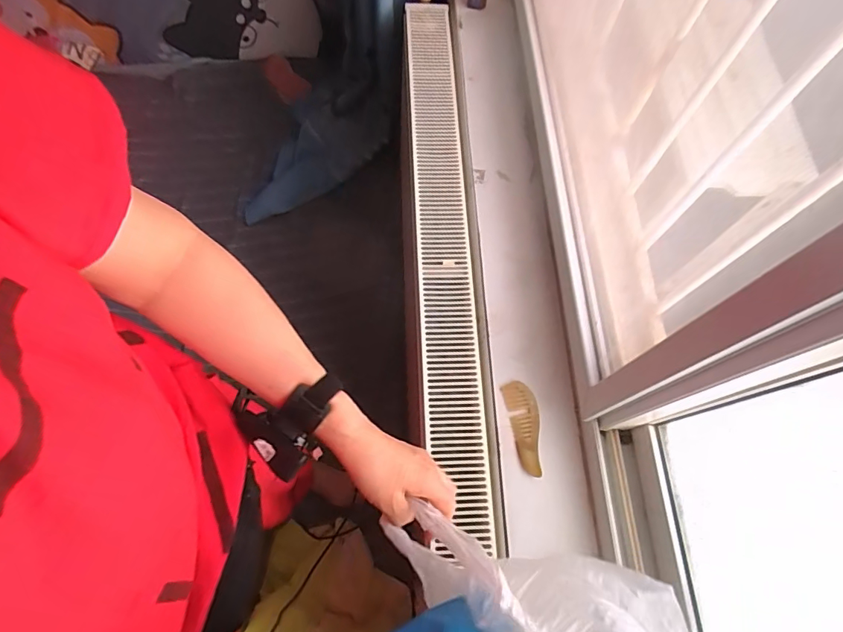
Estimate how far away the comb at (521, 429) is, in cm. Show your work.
Endpoints: (514, 380), (540, 477)
True size ≈ 15.3 cm
Size in pixels = √((540 - 514)² + (477 - 380)²) = 100 px
Focal length ≈ 480 px
Distance = focal length · true size / size in pixels = 480 · 15.3 / 100 = 73.4 cm
